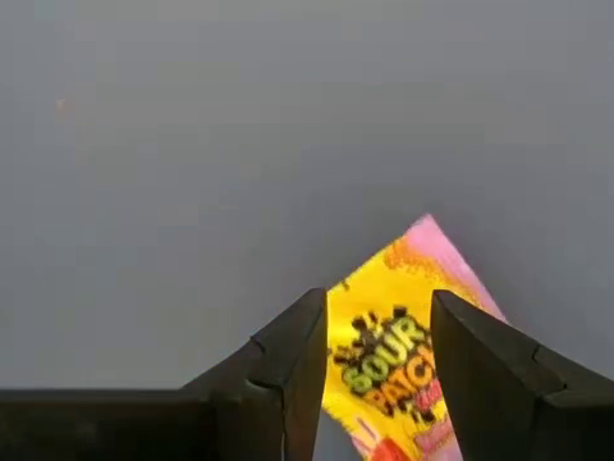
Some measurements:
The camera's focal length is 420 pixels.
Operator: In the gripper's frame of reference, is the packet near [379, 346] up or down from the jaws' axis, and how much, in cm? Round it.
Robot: 3 centimeters down
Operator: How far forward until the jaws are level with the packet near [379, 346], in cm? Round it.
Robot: 2 centimeters
